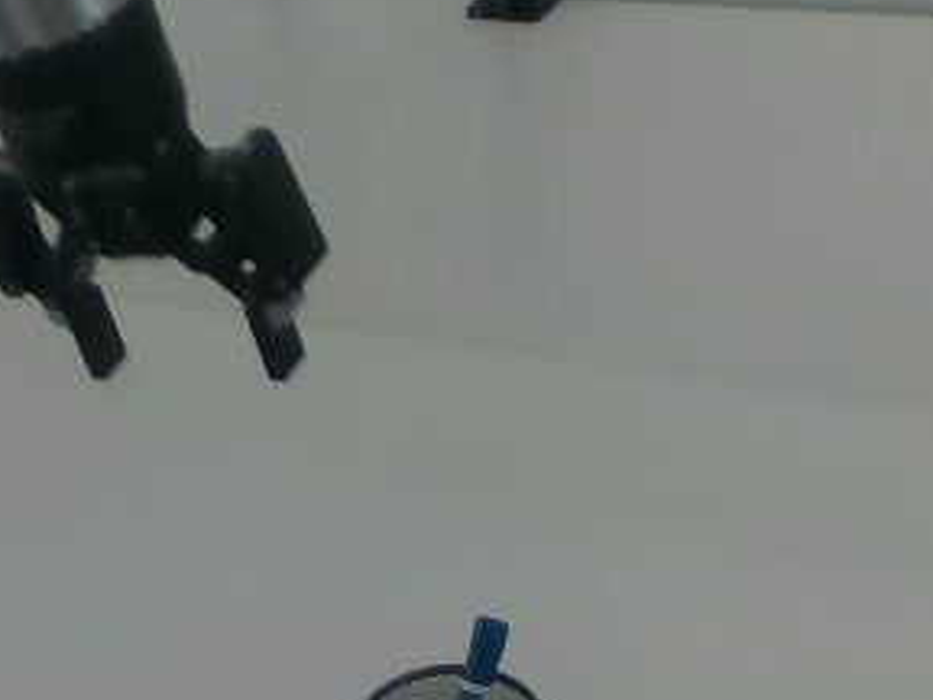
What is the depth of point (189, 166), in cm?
75.6
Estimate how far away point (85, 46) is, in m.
0.725
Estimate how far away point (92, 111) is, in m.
0.731
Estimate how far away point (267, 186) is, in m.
0.748
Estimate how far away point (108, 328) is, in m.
0.851
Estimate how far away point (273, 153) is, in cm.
75.2
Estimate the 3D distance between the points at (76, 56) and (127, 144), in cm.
4.0
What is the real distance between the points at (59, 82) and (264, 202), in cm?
8.9
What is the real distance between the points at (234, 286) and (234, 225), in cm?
2.6
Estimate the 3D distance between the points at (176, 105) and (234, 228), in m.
0.057
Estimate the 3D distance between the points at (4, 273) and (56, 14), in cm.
15.8
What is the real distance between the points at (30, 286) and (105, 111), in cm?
12.6
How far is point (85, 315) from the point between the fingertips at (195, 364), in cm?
5.2
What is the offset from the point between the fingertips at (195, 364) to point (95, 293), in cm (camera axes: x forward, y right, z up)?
1.1, -4.3, 3.1
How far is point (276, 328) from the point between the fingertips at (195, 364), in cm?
5.7
